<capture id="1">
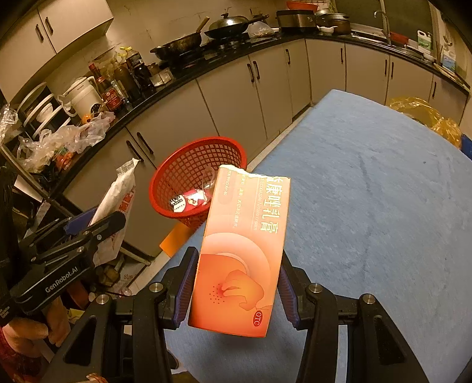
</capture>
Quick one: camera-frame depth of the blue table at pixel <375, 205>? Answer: about 0.225 m
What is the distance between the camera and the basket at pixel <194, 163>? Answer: about 0.448 m
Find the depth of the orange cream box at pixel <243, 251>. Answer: about 0.099 m
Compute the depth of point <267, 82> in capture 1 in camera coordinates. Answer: about 1.097 m
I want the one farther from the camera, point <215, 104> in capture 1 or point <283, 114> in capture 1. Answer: point <283, 114> in capture 1
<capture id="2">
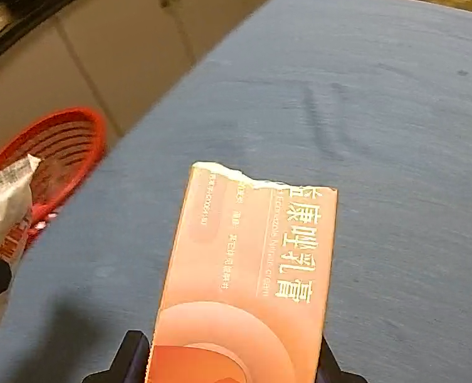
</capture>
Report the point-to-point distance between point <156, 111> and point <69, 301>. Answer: about 0.219 m
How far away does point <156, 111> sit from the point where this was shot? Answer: about 0.400 m
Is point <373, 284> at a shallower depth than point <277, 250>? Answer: no
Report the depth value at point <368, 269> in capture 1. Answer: about 0.178 m
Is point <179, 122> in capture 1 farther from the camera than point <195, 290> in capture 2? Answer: yes
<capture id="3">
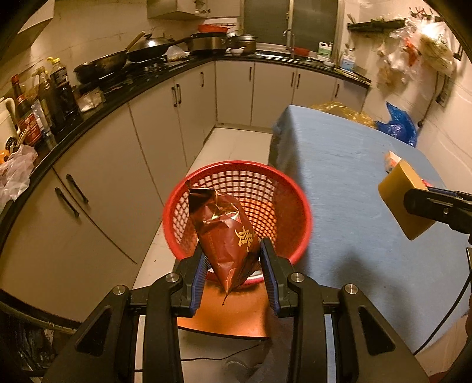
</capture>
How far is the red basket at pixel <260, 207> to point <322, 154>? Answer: about 0.181 m
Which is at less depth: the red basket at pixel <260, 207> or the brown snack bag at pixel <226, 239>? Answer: the brown snack bag
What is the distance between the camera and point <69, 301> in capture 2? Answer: about 0.266 m
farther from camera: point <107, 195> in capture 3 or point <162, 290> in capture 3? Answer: point <107, 195> in capture 3
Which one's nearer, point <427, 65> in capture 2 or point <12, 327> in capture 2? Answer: point <12, 327> in capture 2
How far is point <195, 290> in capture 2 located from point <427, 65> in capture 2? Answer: about 0.374 m
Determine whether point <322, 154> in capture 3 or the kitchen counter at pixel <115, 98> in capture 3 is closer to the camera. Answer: point <322, 154> in capture 3
